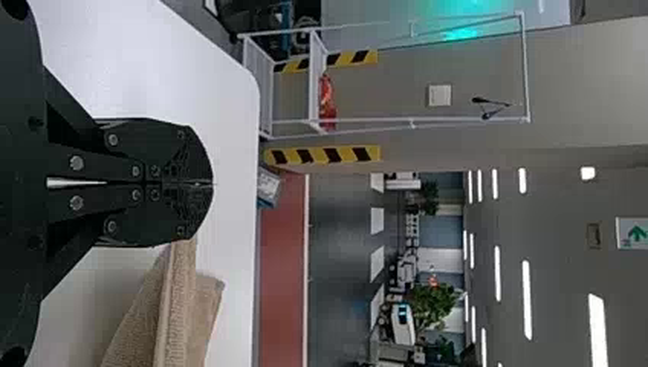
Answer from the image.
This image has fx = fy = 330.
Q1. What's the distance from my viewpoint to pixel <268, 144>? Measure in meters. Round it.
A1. It's about 2.26 m away.

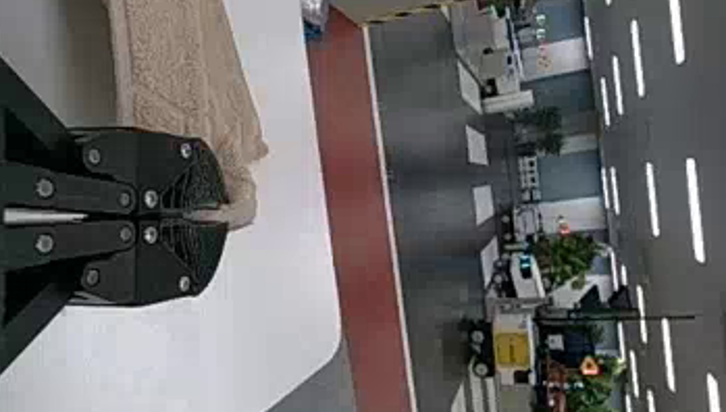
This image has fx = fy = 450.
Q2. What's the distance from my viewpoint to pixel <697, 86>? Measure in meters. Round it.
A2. It's about 4.87 m away.

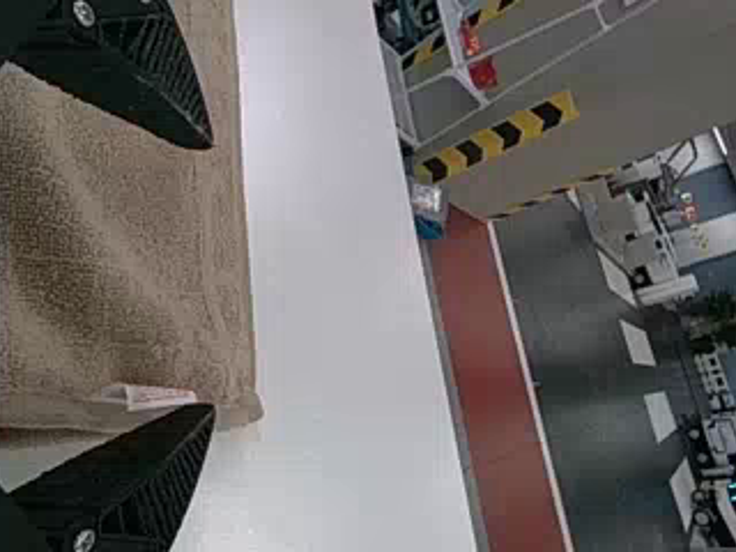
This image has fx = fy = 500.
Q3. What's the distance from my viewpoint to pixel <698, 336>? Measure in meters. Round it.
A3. It's about 12.72 m away.

